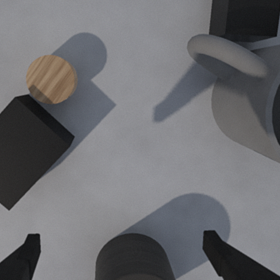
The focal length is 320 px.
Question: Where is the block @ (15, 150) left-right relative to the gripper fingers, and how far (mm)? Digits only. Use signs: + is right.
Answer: -61

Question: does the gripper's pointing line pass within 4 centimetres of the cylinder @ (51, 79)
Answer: no

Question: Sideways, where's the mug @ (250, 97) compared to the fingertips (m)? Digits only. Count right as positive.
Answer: 0.07

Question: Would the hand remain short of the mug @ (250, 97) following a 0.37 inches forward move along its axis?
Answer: yes

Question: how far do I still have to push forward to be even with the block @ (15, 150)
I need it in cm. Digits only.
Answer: 5

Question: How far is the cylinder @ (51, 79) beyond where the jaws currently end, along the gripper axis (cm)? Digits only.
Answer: 6

